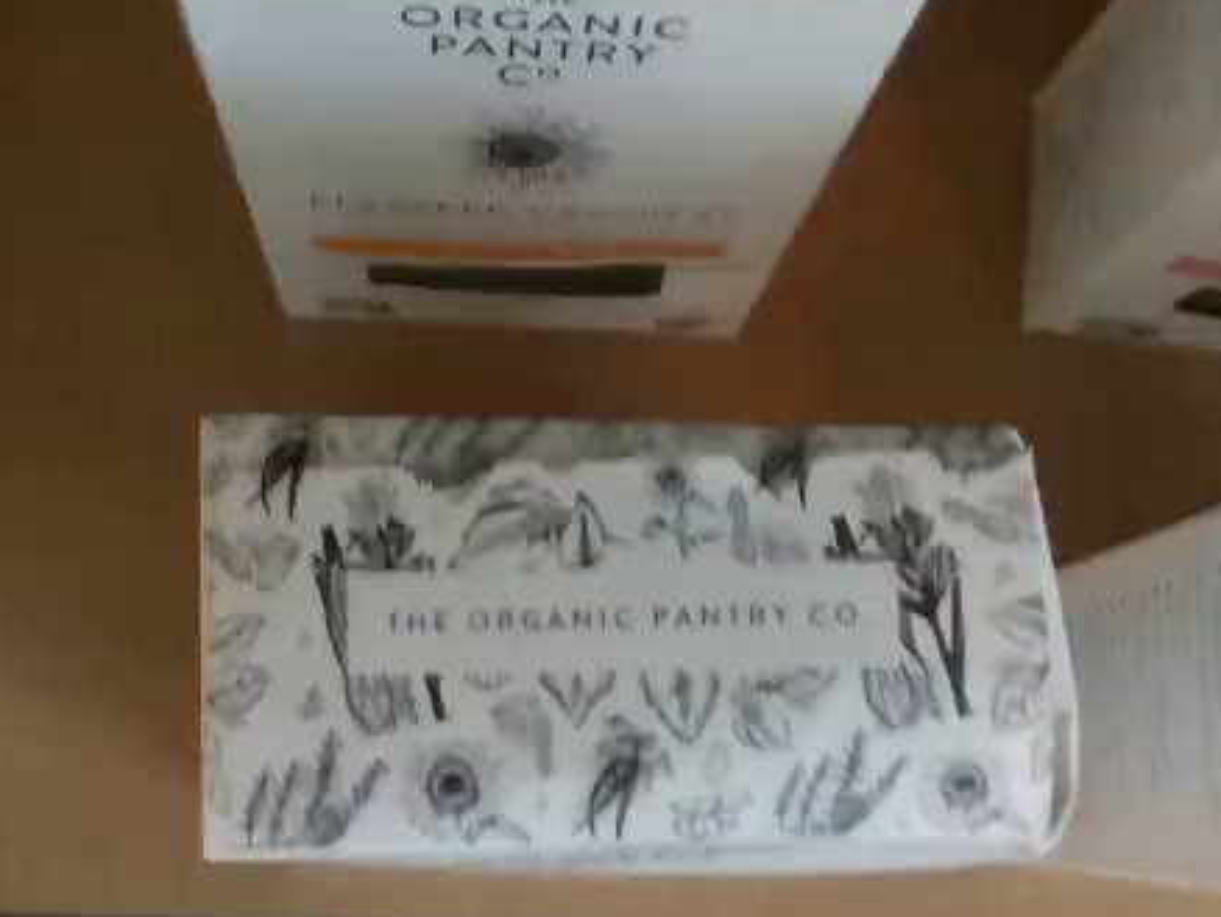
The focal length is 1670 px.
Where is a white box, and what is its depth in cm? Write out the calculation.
Location: (525, 90)
Edges: (213, 94), (871, 94)
Apparent size = 871 - 213 = 658 px
Actual size ≈ 11.8 cm
Depth = focal length * actual size / apparent size = 1670 * 11.8 / 658 = 29.9 cm
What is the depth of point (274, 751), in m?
0.236
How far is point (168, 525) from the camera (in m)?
0.428
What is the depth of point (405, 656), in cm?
23.7
